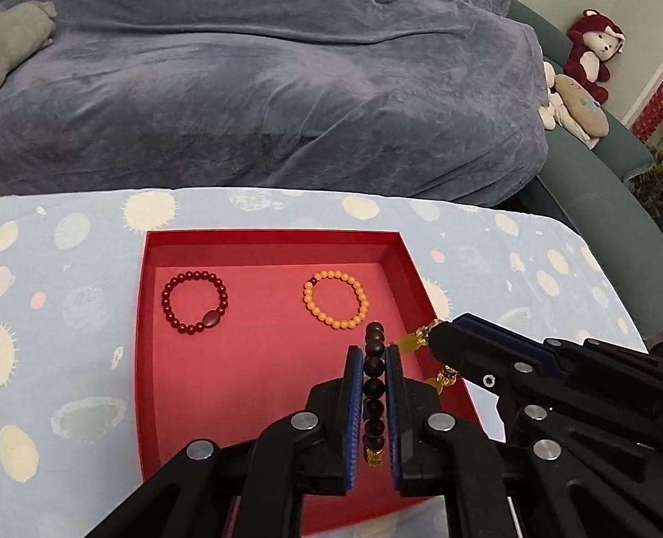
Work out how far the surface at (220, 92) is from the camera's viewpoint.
64.6 centimeters or so.

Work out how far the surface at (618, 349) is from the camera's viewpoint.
11.2 centimeters or so.

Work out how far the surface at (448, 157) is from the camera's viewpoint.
90.1 centimeters or so.

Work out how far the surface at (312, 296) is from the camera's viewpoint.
31.7 centimeters or so.

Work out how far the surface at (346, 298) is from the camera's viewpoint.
32.8 centimeters or so.

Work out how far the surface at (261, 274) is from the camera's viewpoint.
32.0 centimeters or so.

